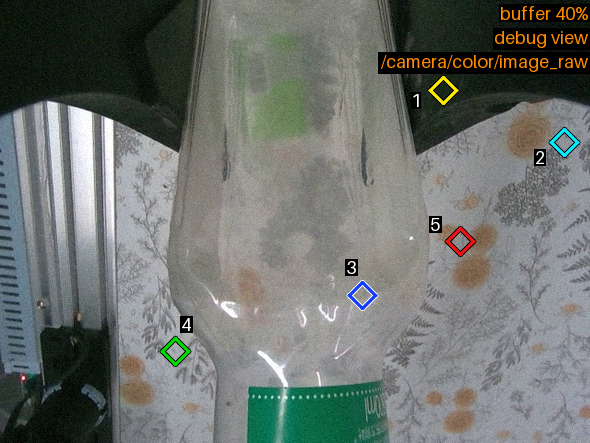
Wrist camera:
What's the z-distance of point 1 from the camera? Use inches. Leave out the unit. 2.8
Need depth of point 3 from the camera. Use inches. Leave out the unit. 2.8
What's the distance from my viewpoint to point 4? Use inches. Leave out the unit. 16.2
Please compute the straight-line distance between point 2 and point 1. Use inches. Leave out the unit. 13.9
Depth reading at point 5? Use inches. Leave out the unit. 14.6
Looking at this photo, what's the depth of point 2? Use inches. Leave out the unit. 13.3
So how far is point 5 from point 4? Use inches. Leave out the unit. 13.2
